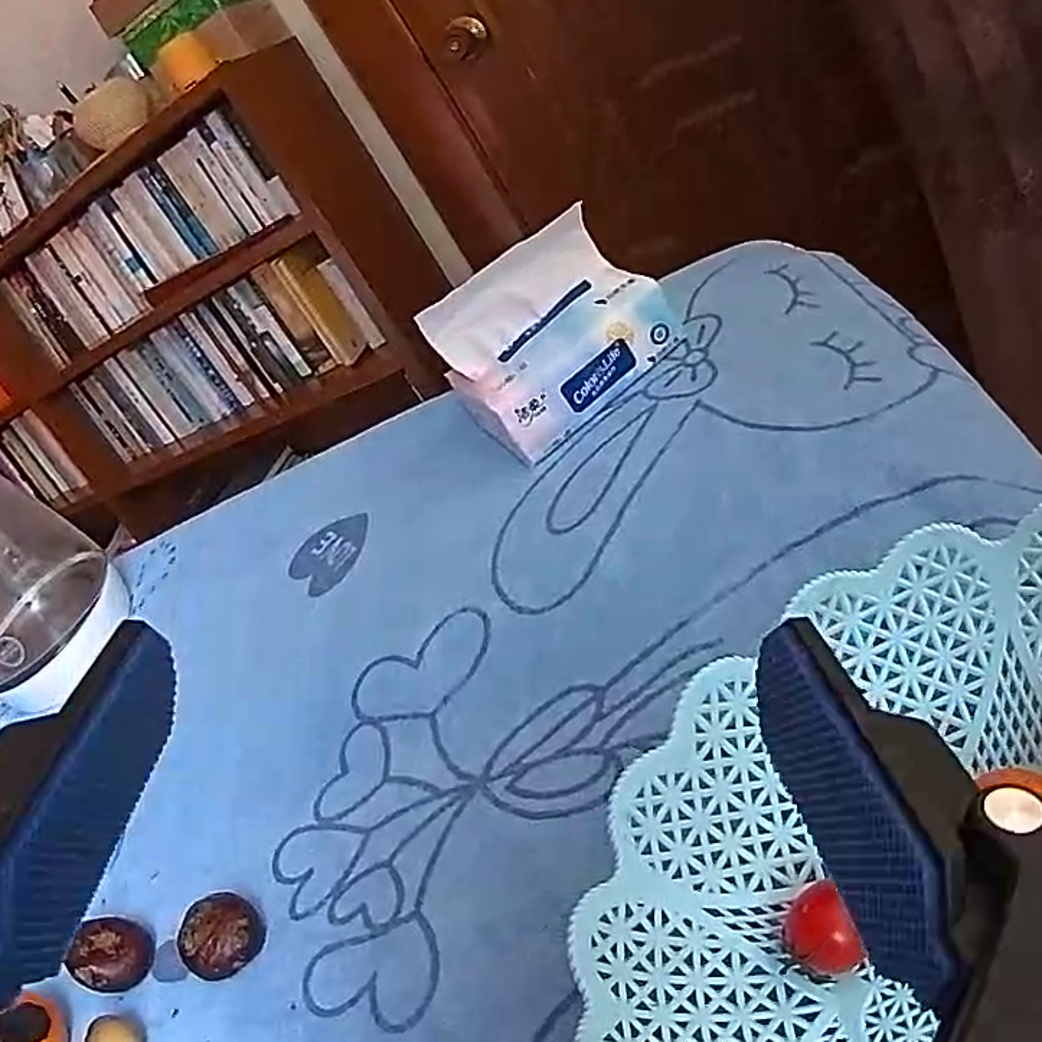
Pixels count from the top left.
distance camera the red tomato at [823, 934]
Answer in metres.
0.181 metres

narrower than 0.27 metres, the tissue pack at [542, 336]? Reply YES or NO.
YES

